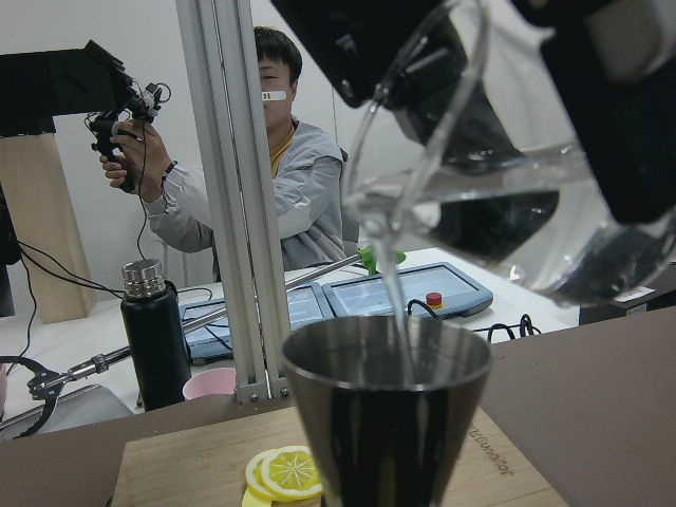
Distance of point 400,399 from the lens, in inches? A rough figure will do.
about 6 inches
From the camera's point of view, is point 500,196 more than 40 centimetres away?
nope
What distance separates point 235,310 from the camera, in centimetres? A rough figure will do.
about 50 centimetres
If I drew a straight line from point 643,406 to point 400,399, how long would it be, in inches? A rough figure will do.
about 17 inches
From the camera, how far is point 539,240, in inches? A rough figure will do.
about 7 inches
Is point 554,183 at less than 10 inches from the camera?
yep
